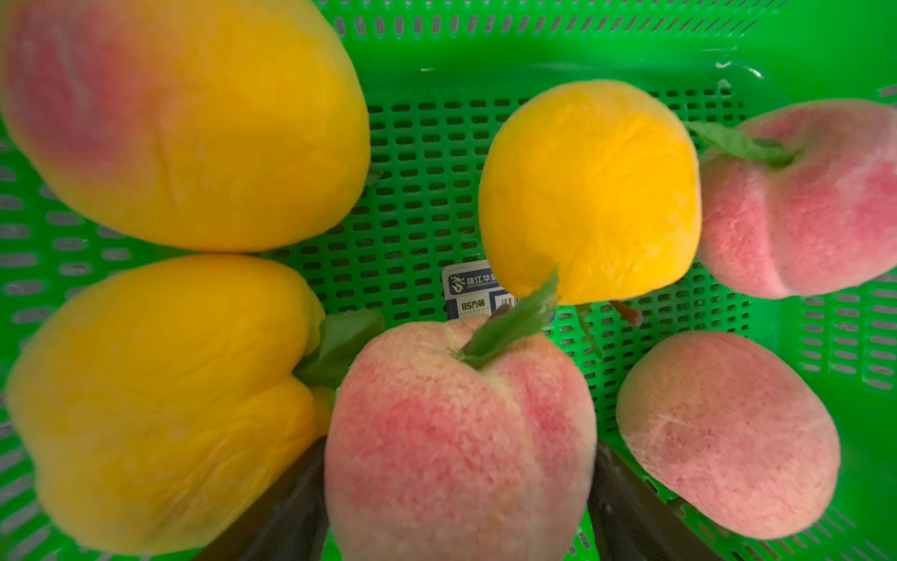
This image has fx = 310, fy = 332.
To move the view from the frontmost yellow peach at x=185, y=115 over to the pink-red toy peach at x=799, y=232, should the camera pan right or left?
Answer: right
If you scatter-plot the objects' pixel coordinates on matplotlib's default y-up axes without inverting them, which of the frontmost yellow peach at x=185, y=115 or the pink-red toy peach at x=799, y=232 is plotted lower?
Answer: the frontmost yellow peach
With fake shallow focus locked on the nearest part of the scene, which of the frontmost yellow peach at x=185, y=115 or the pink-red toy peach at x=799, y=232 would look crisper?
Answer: the frontmost yellow peach
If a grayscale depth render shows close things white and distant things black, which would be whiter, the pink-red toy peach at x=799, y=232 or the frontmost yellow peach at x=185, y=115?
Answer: the frontmost yellow peach
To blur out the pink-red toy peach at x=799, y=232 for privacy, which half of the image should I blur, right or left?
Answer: right
